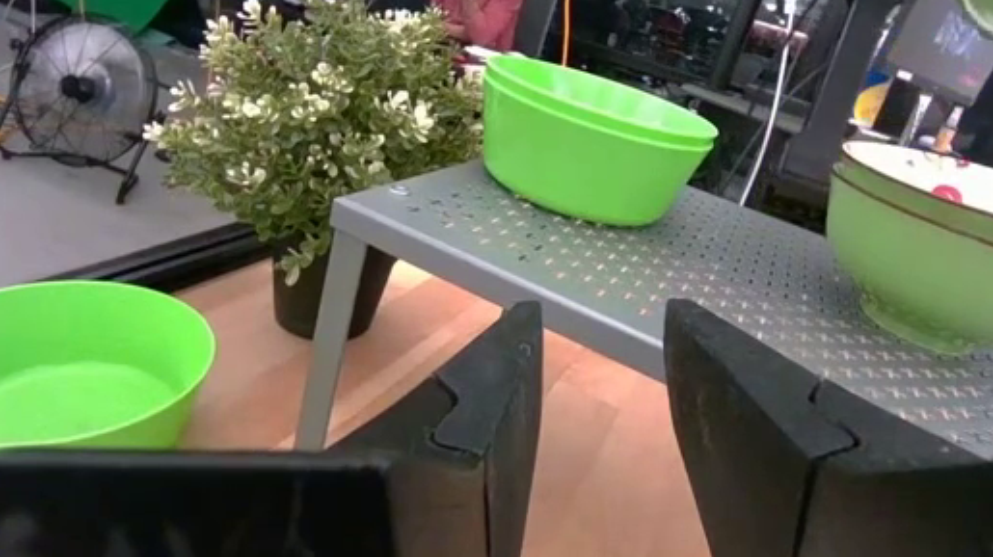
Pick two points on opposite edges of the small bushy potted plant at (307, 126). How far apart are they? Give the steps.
Actual size ≈ 14.6 cm
Edges: (230, 211), (411, 14)
Size in pixels = √((411 − 230)² + (211 − 14)²) = 268 px
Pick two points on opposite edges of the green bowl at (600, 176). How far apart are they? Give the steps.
Actual size ≈ 9.3 cm
Edges: (484, 132), (677, 193)
Size in pixels = √((677 − 484)² + (193 − 132)²) = 202 px
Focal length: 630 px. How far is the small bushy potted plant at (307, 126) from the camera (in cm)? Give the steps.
Distance from the camera = focal length × actual size ÷ size in pixels = 630 × 14.6 ÷ 268 = 34.3 cm
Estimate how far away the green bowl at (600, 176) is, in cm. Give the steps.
Distance from the camera = focal length × actual size ÷ size in pixels = 630 × 9.3 ÷ 202 = 29.0 cm
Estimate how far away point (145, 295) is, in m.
0.33
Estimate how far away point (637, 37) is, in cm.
292.6
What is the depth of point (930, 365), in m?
0.24
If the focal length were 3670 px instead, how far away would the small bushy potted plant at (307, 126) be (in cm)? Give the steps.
Distance from the camera = focal length × actual size ÷ size in pixels = 3670 × 14.6 ÷ 268 = 199.9 cm
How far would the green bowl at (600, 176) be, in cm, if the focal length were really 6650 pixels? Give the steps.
Distance from the camera = focal length × actual size ÷ size in pixels = 6650 × 9.3 ÷ 202 = 306.2 cm
